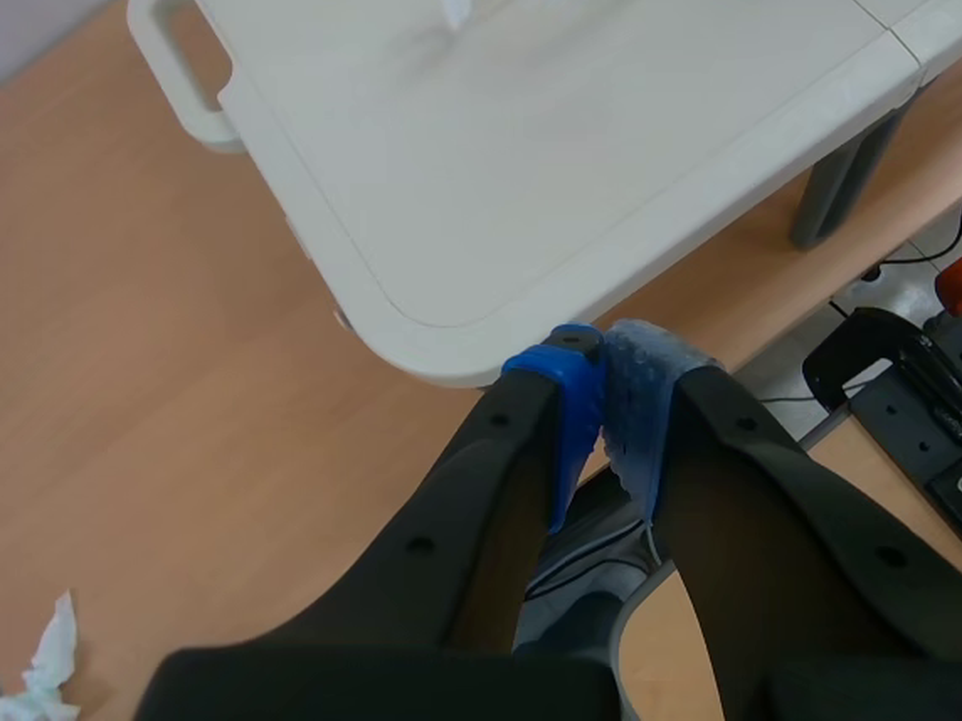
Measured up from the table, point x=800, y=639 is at 16.3 inches.
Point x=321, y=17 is 8.7 inches above the table.
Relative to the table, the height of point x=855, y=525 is 16.4 inches.
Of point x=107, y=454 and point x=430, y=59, point x=430, y=59 is higher.
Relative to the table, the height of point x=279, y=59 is 8.8 inches.
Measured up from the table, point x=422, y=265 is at 8.8 inches.
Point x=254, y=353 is 0.0 inches above the table.
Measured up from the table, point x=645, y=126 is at 8.6 inches.
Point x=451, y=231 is 8.7 inches above the table.
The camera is 19.5 inches above the table.
